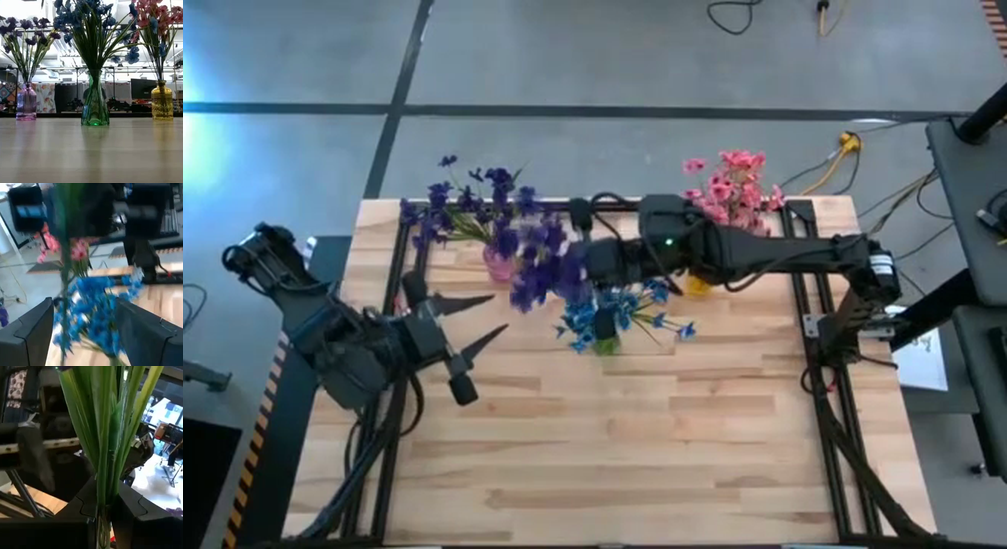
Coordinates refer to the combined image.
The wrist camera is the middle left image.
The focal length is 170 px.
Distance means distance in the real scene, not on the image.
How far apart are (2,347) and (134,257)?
71.9 cm

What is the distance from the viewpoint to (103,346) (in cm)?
25.9

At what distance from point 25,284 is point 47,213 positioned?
324.7 centimetres

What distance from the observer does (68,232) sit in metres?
0.136

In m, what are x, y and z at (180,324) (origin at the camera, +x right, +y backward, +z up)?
(0.275, -0.550, -0.156)

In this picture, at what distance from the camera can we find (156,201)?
0.618 ft

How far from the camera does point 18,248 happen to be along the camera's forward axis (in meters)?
5.528

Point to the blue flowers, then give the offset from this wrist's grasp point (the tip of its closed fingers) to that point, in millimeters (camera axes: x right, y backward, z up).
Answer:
[101,305], offset (20, -167, -31)

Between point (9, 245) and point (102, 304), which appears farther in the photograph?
point (9, 245)

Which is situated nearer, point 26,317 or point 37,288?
point 26,317

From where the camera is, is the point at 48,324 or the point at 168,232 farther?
the point at 168,232

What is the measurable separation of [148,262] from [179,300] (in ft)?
0.591

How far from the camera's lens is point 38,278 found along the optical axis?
325.1cm

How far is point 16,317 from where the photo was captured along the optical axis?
2.292 meters

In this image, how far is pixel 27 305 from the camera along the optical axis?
2485 mm

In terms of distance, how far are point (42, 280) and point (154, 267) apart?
2680 millimetres

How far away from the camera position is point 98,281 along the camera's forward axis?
0.959 feet

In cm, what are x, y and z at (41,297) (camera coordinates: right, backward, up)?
(-82.6, -260.0, -37.7)
